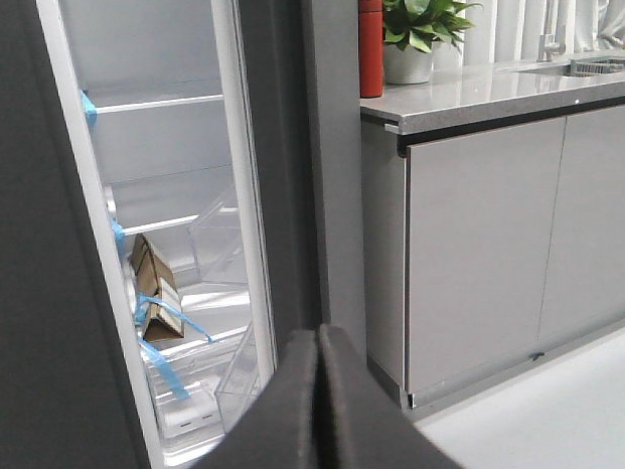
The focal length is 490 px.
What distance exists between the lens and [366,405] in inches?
3.14

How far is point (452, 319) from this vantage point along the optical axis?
4.366ft

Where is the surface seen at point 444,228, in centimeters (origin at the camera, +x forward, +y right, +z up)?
(120.2, 31.9, 1.4)

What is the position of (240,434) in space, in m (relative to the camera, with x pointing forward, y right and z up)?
(0.073, -0.011, -0.029)

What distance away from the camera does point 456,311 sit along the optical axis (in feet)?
4.358

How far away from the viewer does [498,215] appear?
4.166 ft

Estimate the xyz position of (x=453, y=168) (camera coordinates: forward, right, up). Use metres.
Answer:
(1.142, 0.324, 0.152)

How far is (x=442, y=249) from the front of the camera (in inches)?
48.18

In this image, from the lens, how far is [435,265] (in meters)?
1.233

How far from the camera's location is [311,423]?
0.257ft

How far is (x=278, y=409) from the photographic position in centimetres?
7.9

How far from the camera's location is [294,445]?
6.9 cm
